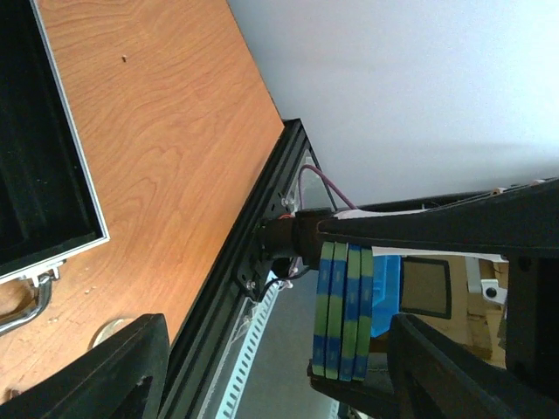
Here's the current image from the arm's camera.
- distance from camera to the black frame rail at (229, 252): 19.0 in
- d(the black frame rail at (229, 252), the point at (158, 281)): 5.1 in
- the point at (196, 224) camera range: 17.0 in
- range to the point at (350, 313): 3.4 in
- Euclidean distance the point at (312, 110) to the point at (350, 313): 27.1 in
- the point at (312, 110) z-depth: 28.7 in
